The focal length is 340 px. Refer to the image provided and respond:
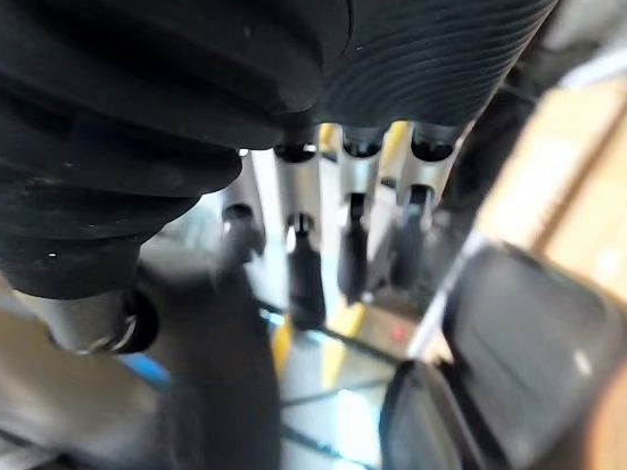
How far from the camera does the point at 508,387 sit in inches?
7.99

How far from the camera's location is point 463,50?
2.81 inches

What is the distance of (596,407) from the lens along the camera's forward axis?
0.219 meters

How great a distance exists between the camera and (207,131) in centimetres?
6.0

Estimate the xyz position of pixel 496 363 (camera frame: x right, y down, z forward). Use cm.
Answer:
(11.1, 7.8, 20.7)

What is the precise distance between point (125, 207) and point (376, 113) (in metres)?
0.064

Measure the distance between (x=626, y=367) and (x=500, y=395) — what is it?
7.8 centimetres

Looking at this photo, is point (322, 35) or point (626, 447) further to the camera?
point (626, 447)

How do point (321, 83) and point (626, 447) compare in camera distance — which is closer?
point (321, 83)

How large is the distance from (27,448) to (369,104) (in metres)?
0.278

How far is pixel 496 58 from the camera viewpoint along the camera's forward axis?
2.90 inches

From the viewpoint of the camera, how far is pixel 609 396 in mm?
210

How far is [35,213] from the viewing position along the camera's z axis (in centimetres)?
6.0

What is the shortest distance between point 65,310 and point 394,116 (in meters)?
0.113

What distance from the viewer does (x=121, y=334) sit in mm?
149

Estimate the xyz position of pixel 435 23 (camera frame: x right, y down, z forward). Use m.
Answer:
(0.022, -0.038, 0.065)

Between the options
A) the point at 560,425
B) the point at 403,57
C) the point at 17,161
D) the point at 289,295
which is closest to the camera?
the point at 17,161

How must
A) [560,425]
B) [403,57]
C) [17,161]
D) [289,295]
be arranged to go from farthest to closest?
[560,425] → [289,295] → [403,57] → [17,161]

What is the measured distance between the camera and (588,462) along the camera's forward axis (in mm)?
211

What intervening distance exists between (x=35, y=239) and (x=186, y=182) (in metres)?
0.034

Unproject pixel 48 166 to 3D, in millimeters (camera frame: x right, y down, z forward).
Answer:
(-40, -10, 53)

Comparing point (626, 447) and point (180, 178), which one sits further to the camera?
point (626, 447)
